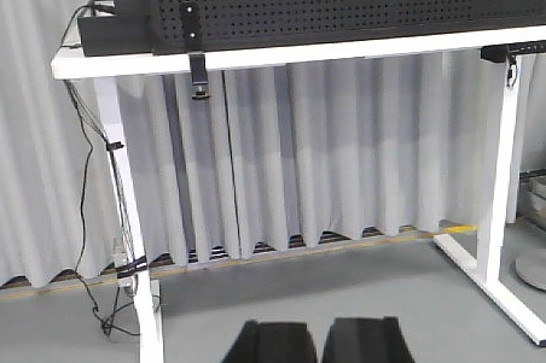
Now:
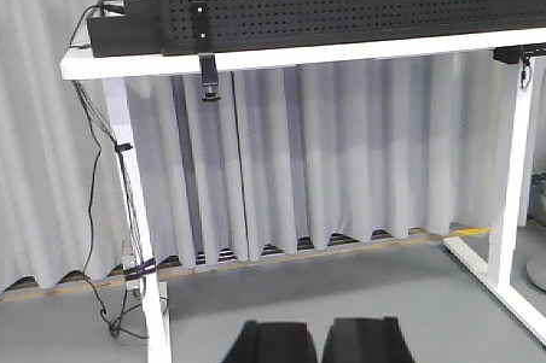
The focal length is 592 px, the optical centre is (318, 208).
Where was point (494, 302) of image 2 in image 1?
[483, 297]
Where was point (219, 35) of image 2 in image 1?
[208, 35]
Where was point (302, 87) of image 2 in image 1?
[293, 86]
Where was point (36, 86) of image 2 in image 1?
[28, 85]
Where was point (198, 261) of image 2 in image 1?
[191, 259]
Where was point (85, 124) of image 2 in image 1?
[76, 124]
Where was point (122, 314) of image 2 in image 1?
[114, 311]
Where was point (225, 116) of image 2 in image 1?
[216, 115]
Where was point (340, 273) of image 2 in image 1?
[331, 270]
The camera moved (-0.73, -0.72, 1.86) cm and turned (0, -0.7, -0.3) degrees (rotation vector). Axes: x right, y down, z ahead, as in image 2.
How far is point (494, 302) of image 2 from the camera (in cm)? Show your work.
In image 1: (483, 297)
Lens distortion: small
Without the rotation = (483, 297) rotated by (0, 0.7, 0.3) degrees = (490, 298)
Disparity in x = 490 - 494 = -4 px, too small to triangulate
Estimated depth ≈ 185.0 cm
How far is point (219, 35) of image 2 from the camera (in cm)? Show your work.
In image 1: (208, 35)
Lens distortion: small
Without the rotation = (208, 35) rotated by (0, 0.7, 0.3) degrees = (216, 35)
Disparity in x = 216 - 219 = -3 px, too small to triangulate
Estimated depth ≈ 112.5 cm
